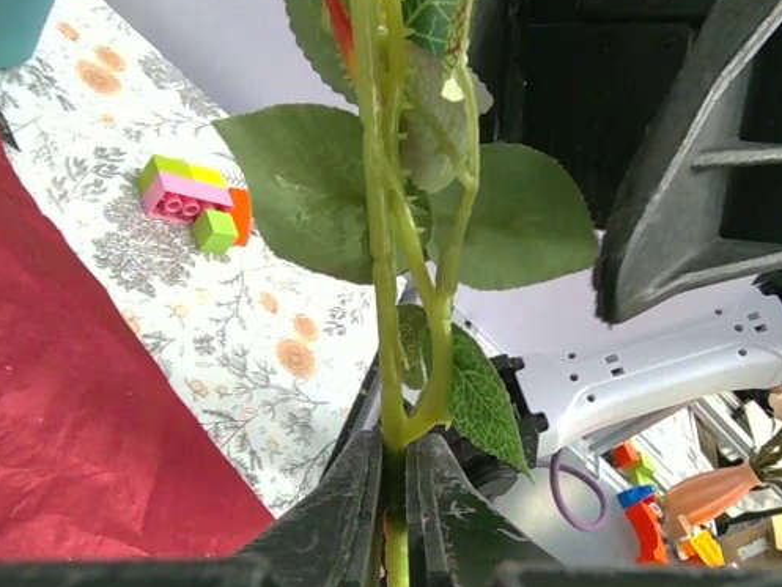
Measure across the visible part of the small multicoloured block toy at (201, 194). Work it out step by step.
Actual span ~ 5.0 cm
Edge pixels: (184, 221), (216, 172)
Span in pixels = sqrt((216 - 184)**2 + (221 - 172)**2) = 59 px
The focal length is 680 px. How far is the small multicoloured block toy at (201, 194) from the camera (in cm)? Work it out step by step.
Distance = focal length * actual span / span in pixels = 680 * 5.0 / 59 = 57.6 cm
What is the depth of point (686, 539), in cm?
85.1
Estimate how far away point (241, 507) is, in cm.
43.2
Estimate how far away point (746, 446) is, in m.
1.22
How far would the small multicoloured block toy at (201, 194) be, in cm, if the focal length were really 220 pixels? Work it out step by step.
Distance = focal length * actual span / span in pixels = 220 * 5.0 / 59 = 18.6 cm
